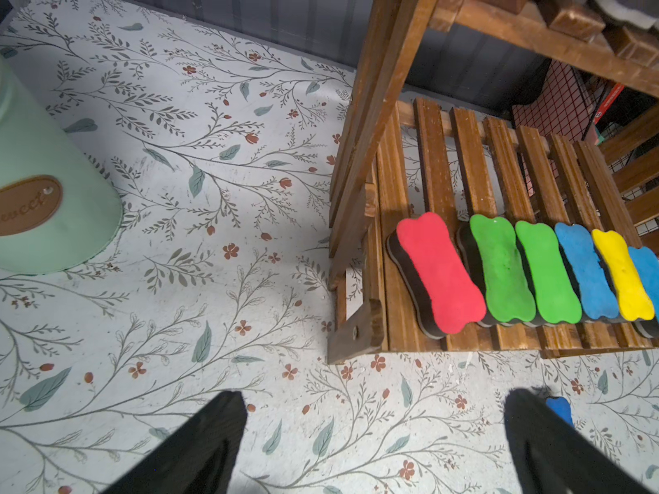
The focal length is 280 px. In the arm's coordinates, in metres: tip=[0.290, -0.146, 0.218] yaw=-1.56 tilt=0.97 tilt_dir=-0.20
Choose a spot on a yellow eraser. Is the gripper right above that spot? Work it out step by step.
Yellow eraser: pixel (635, 304)
Spot straight below the gripper: (309, 399)
Offset right in the picture ≈ 0.213 m
Offset up in the picture ≈ 0.058 m
Picture right, in the arm's axes = (cos(yaw), sin(yaw)) = (cos(-1.56), sin(-1.56)) = (0.011, -1.000)
Picture up, in the arm's axes = (-sin(yaw), cos(yaw)) = (1.000, 0.011)
Move = offset right · picture right + offset up · picture up = 0.213 · (0.011, -1.000) + 0.058 · (1.000, 0.011) = (0.060, -0.212) m
Goal = tip + move = (0.290, -0.146) + (0.060, -0.212) = (0.350, -0.358) m
Distance to move = √(0.060² + (-0.212)²) = 0.220 m
Lined up (within 0.02 m)? 0.220 ≥ 0.02, so no
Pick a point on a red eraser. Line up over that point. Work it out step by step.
Red eraser: pixel (424, 237)
Spot straight below the gripper: (309, 399)
Offset right in the picture ≈ 0.045 m
Offset up in the picture ≈ 0.085 m
Picture right, in the arm's axes = (cos(yaw), sin(yaw)) = (cos(-1.56), sin(-1.56)) = (0.011, -1.000)
Picture up, in the arm's axes = (-sin(yaw), cos(yaw)) = (1.000, 0.011)
Move = offset right · picture right + offset up · picture up = 0.045 · (0.011, -1.000) + 0.085 · (1.000, 0.011) = (0.085, -0.044) m
Goal = tip + move = (0.290, -0.146) + (0.085, -0.044) = (0.375, -0.190) m
Distance to move = √(0.085² + (-0.044)²) = 0.096 m
Lined up before moving (within 0.02 m)? 0.096 ≥ 0.02, so no
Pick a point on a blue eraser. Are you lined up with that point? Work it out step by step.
Blue eraser: pixel (597, 297)
Spot straight below the gripper: (309, 399)
Offset right in the picture ≈ 0.176 m
Offset up in the picture ≈ 0.060 m
Picture right, in the arm's axes = (cos(yaw), sin(yaw)) = (cos(-1.56), sin(-1.56)) = (0.011, -1.000)
Picture up, in the arm's axes = (-sin(yaw), cos(yaw)) = (1.000, 0.011)
Move = offset right · picture right + offset up · picture up = 0.176 · (0.011, -1.000) + 0.060 · (1.000, 0.011) = (0.062, -0.175) m
Goal = tip + move = (0.290, -0.146) + (0.062, -0.175) = (0.352, -0.321) m
Distance to move = √(0.062² + (-0.175)²) = 0.186 m
Lined up (within 0.02 m)? 0.186 ≥ 0.02, so no
